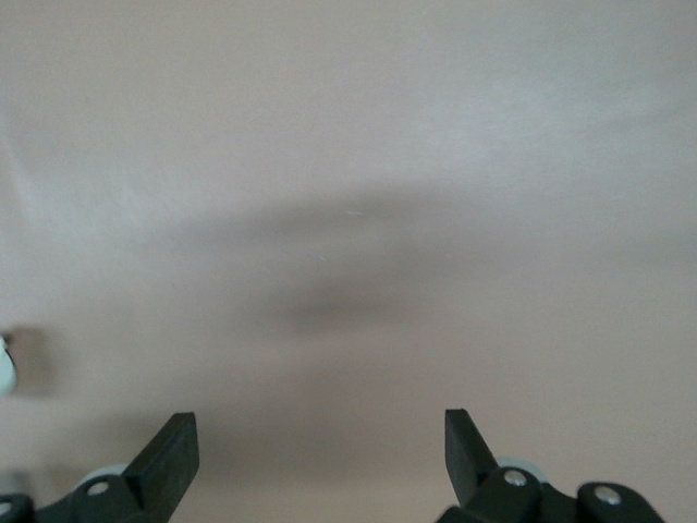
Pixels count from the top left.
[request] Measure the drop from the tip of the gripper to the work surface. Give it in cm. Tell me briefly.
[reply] The tips are 26.5 cm up.
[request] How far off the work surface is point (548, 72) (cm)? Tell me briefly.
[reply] Its height is 0.0 cm.
